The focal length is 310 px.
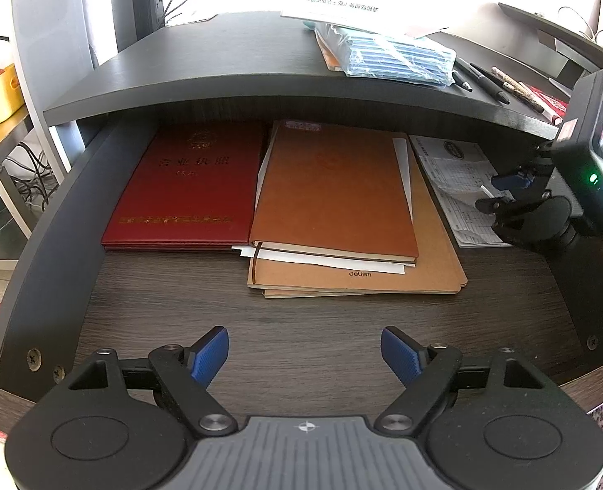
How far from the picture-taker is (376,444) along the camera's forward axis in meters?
0.052

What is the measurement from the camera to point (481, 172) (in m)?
0.397

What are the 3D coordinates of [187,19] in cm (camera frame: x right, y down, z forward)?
(-22.2, -44.0, 45.4)

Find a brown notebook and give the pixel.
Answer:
(333, 190)

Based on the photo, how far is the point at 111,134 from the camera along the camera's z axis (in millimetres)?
282

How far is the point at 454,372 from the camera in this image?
75 millimetres

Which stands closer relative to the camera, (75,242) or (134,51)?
(75,242)

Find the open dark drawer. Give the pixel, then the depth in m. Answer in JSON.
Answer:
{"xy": [55, 224], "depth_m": 0.199}

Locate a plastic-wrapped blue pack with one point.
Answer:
(392, 55)

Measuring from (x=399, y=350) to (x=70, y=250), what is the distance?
0.271m

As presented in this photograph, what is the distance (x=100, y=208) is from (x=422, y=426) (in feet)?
1.079

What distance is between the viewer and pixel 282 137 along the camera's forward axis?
384 millimetres

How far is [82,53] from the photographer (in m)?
0.369

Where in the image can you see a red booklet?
(188, 182)

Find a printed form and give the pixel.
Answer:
(449, 170)

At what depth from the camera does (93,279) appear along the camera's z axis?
262 millimetres

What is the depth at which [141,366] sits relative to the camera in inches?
3.33

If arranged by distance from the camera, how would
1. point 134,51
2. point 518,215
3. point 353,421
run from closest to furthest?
point 353,421 → point 518,215 → point 134,51

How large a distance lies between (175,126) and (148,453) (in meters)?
0.460

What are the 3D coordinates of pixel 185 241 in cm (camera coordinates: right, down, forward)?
(-11.0, -0.4, 28.0)

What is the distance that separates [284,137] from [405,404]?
36.9cm

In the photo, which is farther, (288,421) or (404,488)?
(288,421)
